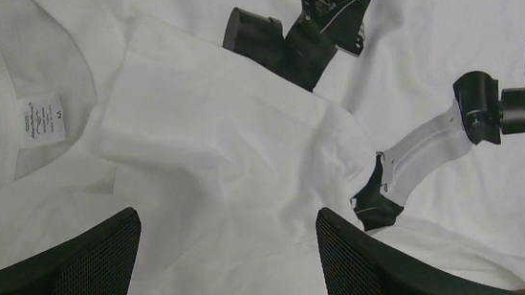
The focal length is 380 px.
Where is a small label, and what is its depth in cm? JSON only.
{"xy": [42, 112], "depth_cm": 21.6}
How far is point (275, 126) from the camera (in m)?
0.256
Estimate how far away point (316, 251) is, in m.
0.269
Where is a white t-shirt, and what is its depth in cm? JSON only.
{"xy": [227, 157], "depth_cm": 24.8}
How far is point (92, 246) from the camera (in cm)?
10.5
